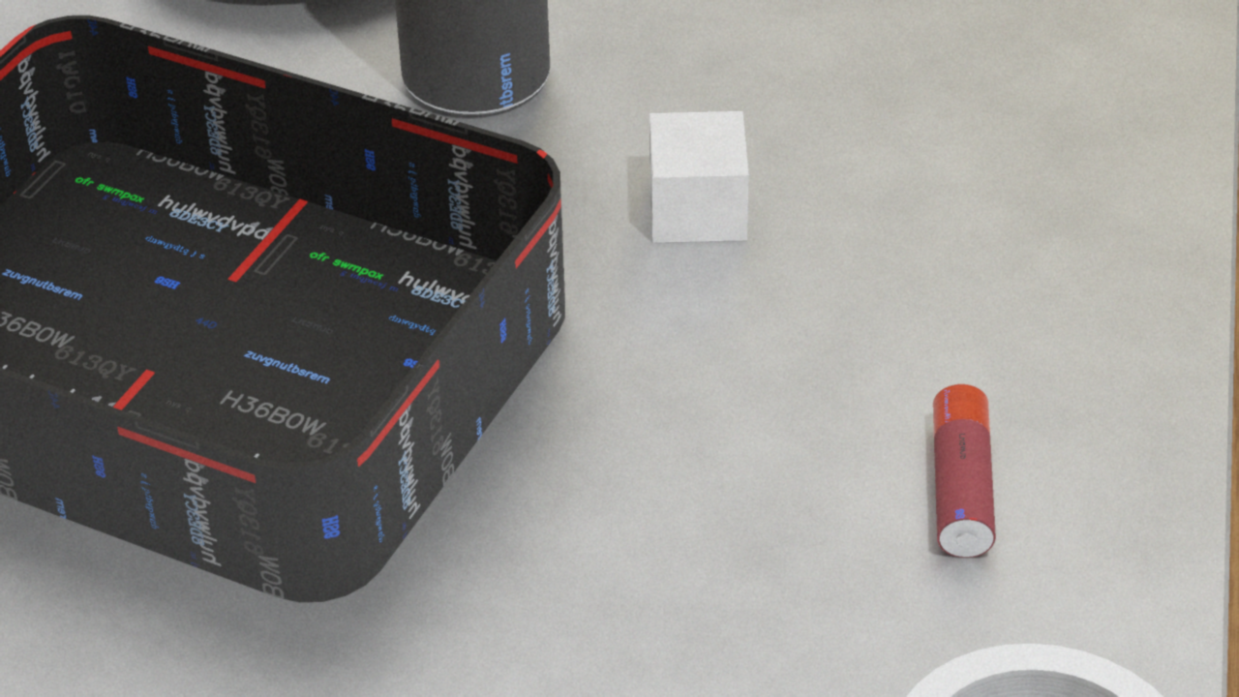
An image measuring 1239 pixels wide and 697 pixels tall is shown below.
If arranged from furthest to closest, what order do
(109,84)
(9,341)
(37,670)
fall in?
1. (109,84)
2. (9,341)
3. (37,670)

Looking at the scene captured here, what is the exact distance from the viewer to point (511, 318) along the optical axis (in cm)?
99.1

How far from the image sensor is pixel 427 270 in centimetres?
106.4

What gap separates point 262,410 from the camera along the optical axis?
3.298 feet

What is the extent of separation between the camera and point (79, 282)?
1062mm

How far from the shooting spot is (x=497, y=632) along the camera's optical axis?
3.035 ft

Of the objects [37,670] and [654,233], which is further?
[654,233]

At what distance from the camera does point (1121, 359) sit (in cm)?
102.4

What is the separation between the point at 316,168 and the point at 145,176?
0.266 ft

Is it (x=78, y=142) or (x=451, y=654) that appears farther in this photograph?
(x=78, y=142)

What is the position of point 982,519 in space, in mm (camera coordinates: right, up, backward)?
(129, -61, -935)

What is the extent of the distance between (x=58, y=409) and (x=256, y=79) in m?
0.197

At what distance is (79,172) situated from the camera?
1.114 meters

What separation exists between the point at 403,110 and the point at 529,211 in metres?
0.064

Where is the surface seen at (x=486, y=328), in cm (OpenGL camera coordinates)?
(-4.9, 0.7, -97.1)

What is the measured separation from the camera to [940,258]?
42.10 inches

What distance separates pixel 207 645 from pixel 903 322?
30.6cm
